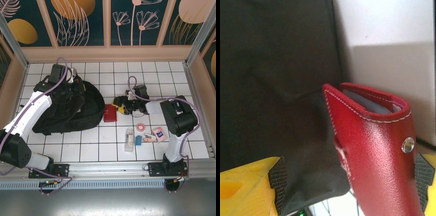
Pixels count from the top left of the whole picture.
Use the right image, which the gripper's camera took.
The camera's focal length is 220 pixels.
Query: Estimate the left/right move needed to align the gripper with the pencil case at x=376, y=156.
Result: Right by 1.2 cm
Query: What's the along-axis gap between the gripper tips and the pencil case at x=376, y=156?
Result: 0.8 cm
